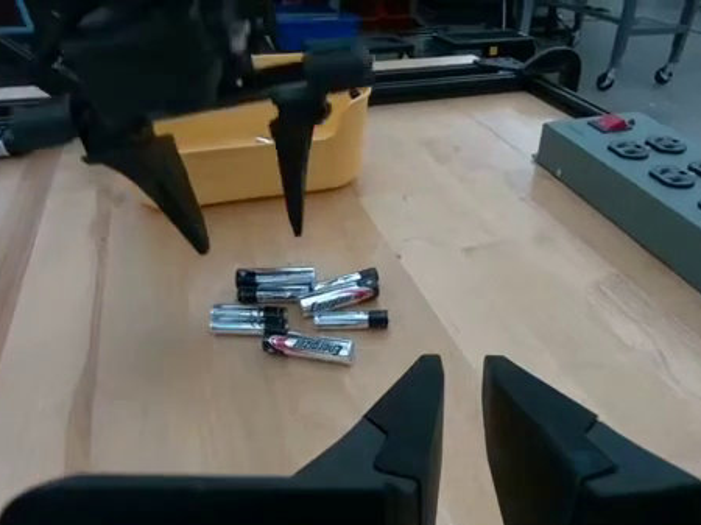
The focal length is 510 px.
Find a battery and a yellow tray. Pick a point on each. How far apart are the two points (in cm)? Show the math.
Battery: at (327, 320), depth ≈ 29.0 cm
Yellow tray: at (214, 131), depth ≈ 47.4 cm
Difference across the image ≈ 21.6 cm
Depth difference = 47.4 - 29.0 = 18.4 cm
Distance = √(difference across the image² + depth difference²) = √(21.6² + 18.4²) = 28.4 cm
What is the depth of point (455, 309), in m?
0.312
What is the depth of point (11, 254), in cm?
33.5
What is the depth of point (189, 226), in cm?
29.0
